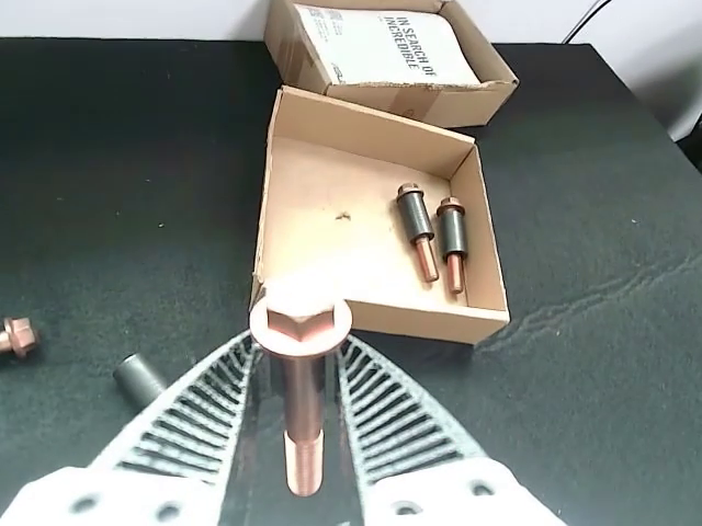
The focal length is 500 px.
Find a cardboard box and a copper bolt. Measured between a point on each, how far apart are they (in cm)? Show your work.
Cardboard box: pixel (340, 158), depth ≈ 39.3 cm
Copper bolt: pixel (18, 339), depth ≈ 24.0 cm
Gap in the image plane ≈ 19.5 cm
Depth gap = 39.3 − 24.0 = 15.3 cm
Distance = √(gap in the image plane² + depth gap²) = √(19.5² + 15.3²) = 24.8 cm
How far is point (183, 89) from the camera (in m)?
0.365
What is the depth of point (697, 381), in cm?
40.2
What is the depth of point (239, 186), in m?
0.339
